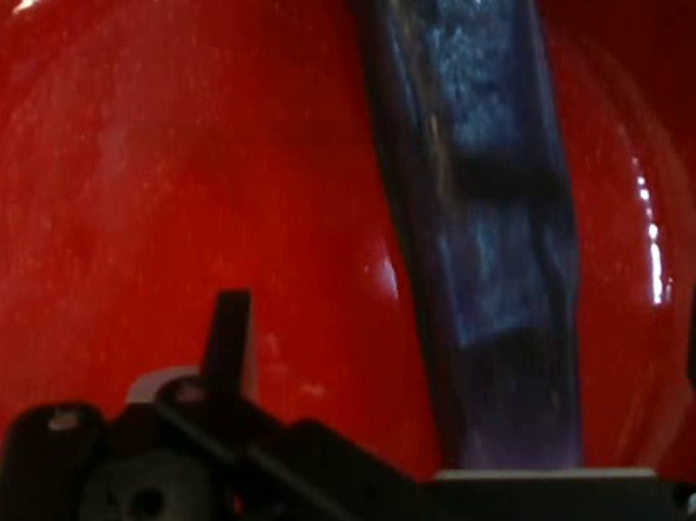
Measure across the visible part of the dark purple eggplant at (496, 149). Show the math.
Actual span ~ 4.2 cm
Edges: (382, 171), (560, 137)
Span in the image = sqrt((560 - 382)**2 + (171 - 137)**2) = 181 px
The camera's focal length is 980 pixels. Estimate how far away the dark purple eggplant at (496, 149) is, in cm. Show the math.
Distance = focal length * actual span / span in the image = 980 * 4.2 / 181 = 22.7 cm
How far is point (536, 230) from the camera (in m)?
0.226
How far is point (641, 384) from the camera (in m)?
0.245
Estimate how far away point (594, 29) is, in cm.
24.9
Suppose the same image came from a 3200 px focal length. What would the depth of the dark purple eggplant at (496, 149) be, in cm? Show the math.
Distance = focal length * actual span / span in the image = 3200 * 4.2 / 181 = 74.3 cm
